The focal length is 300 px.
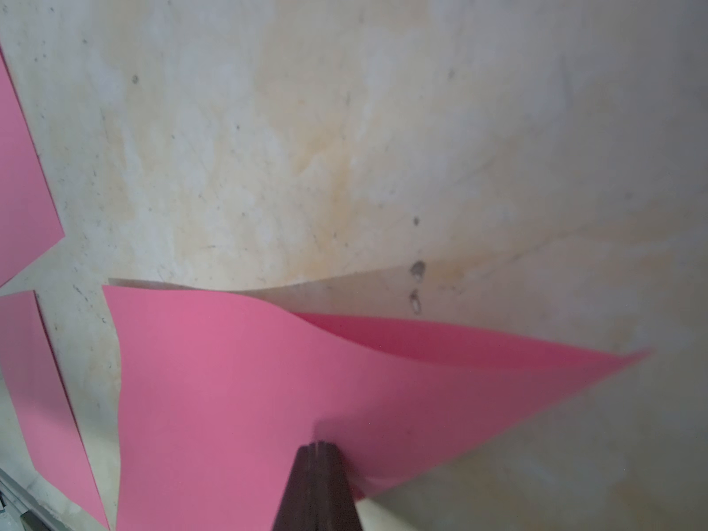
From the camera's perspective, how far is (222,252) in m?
0.090

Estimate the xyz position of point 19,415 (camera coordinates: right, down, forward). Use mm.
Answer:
(-303, 126, 228)

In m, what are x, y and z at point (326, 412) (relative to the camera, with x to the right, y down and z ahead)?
(-0.008, 0.038, 0.081)

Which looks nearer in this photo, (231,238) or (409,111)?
(409,111)

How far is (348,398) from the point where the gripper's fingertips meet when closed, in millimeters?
28

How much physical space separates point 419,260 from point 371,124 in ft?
0.096

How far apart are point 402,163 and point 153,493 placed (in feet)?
0.633

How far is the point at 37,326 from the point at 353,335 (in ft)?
0.763

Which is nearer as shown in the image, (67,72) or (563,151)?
(563,151)

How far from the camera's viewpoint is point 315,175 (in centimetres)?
7.3

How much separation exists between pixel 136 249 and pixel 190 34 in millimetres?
74

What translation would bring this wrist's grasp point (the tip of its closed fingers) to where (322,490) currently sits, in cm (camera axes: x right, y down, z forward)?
(0.3, -0.4, -2.3)

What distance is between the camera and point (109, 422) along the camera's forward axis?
151 mm

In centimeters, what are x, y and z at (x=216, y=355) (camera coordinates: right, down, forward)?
(-4.9, 3.0, 10.0)

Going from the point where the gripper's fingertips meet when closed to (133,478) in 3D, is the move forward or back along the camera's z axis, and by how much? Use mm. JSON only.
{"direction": "forward", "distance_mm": 57}

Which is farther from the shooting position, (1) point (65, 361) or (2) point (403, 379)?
(1) point (65, 361)

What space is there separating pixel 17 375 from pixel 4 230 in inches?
4.96

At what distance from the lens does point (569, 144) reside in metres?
0.054

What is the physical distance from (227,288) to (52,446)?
0.264 meters

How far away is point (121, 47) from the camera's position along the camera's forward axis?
9.5cm

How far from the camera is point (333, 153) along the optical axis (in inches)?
2.76

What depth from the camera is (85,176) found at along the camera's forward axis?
117mm

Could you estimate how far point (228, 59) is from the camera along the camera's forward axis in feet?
0.259

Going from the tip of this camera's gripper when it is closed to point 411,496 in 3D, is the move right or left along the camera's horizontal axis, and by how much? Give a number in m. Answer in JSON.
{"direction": "right", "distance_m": 0.025}

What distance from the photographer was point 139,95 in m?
0.096

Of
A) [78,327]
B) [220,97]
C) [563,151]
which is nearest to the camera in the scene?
[563,151]

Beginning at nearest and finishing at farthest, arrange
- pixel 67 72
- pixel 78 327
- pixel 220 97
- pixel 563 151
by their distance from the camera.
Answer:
pixel 563 151 → pixel 220 97 → pixel 67 72 → pixel 78 327
